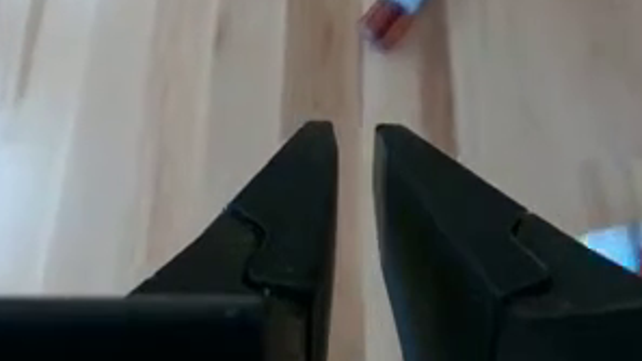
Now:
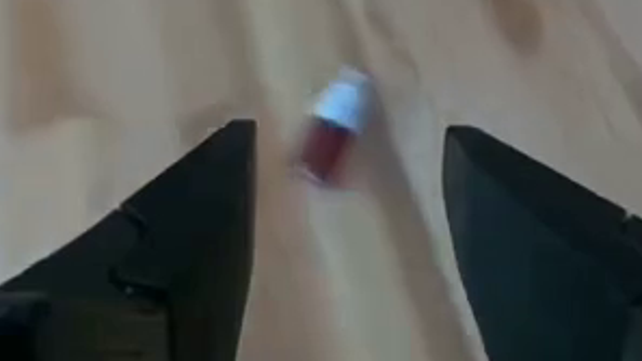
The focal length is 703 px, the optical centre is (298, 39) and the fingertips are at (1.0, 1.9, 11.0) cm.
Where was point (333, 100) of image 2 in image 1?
out of view
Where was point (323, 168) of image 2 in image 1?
[380, 34]
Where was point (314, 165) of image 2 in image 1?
[375, 31]
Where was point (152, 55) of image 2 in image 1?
out of view
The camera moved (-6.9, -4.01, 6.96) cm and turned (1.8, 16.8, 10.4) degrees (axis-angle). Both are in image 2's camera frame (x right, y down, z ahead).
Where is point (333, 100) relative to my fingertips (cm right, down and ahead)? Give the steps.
Same point in image 1: out of view, so can't triangulate
Estimated depth ≈ 27.6 cm
Right of the camera = (x - centre x) × depth / focal length = (333 - 298) × 27.6 / 703 = 1.4 cm
Down from the camera = (y - centre y) × depth / focal length = (100 - 39) × 27.6 / 703 = 2.4 cm
Offset = (right, down, depth) - fingertips = (1.4, 2.4, 27.6) - (1.0, 1.9, 11.0) = (0.4, 0.5, 16.6) cm
If I closed now, would that point be between the fingertips? no
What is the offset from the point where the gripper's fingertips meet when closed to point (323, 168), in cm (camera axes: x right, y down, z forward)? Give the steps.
Same point in image 1: (380, 34)
Lens distortion: small
Without the rotation = (380, 34) rotated by (-1.8, -16.8, -10.4) degrees = (173, 60)
Parallax in x = 173 - 323 = -150 px
Pixels from centre = 173 - 298 = -125 px
Depth = (focal length × move right - pixels from centre × move ahead) / parallax = (703 × (-6.9) - (-125) × 6.96) / (-150) = (-4850.7 - (-870)) / (-150) = -3980.7 / (-150) = 26.5 cm
Right of the camera = (x - centre x) × depth / focal length = (323 - 298) × 26.5 / 703 = 0.9 cm
Down from the camera = (y - centre y) × depth / focal length = (168 - 39) × 26.5 / 703 = 4.9 cm
Offset = (right, down, depth) - fingertips = (0.9, 4.9, 26.5) - (1.0, 1.9, 11.0) = (-0.1, 3.0, 15.5) cm
If I closed now, would that point be between the fingertips? no
